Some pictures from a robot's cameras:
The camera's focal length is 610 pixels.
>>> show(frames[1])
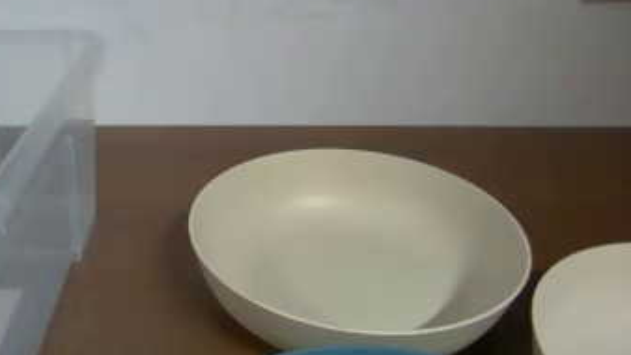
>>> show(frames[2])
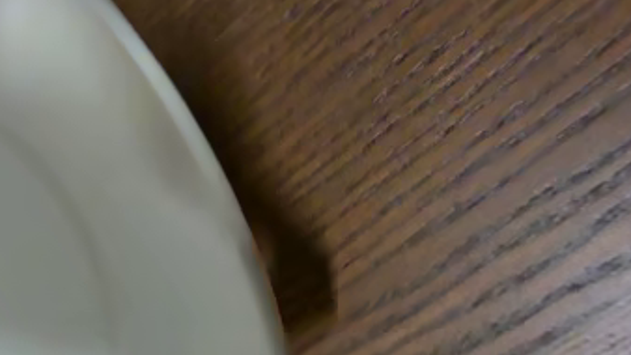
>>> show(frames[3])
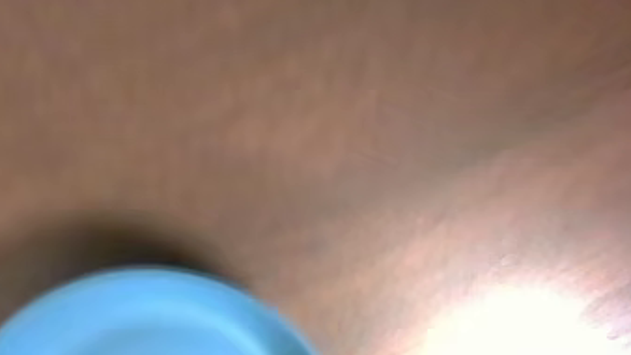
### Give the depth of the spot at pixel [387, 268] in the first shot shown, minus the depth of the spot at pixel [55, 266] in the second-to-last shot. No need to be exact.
0.30 m

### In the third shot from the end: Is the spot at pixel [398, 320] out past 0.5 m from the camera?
no

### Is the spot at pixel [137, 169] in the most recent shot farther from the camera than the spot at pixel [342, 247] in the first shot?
no

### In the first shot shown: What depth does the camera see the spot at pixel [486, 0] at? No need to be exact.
0.60 m

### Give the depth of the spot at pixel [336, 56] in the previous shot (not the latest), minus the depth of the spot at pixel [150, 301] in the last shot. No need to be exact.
-0.20 m

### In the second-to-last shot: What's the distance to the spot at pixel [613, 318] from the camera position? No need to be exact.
0.12 m

